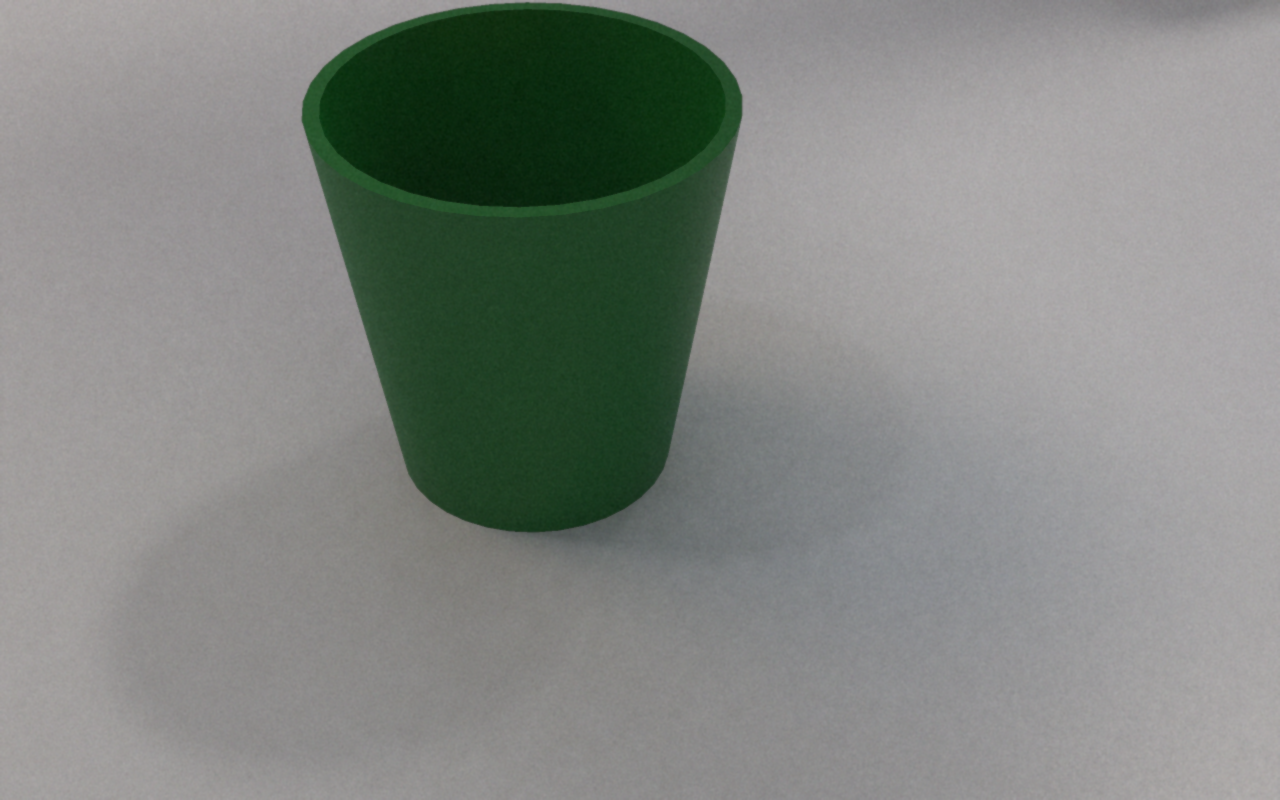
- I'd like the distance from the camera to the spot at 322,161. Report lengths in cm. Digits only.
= 29.0
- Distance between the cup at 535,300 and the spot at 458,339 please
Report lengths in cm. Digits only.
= 1.7
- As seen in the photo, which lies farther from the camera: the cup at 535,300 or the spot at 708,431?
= spot at 708,431
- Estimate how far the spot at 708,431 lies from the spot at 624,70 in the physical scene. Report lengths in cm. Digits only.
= 7.5
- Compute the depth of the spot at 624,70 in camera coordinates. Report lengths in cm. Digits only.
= 33.5
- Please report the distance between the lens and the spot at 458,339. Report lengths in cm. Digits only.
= 29.8
